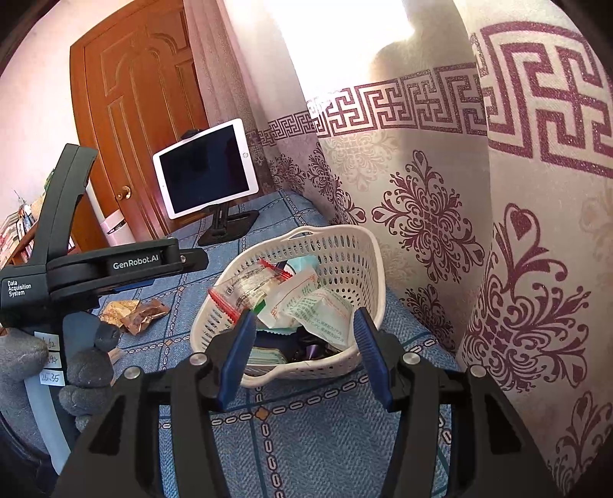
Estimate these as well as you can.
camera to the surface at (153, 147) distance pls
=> 865 mm
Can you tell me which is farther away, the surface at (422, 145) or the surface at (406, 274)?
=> the surface at (406, 274)
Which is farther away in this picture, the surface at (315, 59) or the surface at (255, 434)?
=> the surface at (315, 59)
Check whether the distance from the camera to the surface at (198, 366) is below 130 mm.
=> yes
